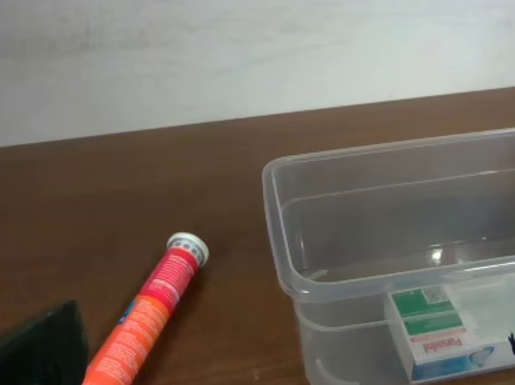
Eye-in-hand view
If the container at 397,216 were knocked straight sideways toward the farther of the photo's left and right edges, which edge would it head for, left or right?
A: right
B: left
B
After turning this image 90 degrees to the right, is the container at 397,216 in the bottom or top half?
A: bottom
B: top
A
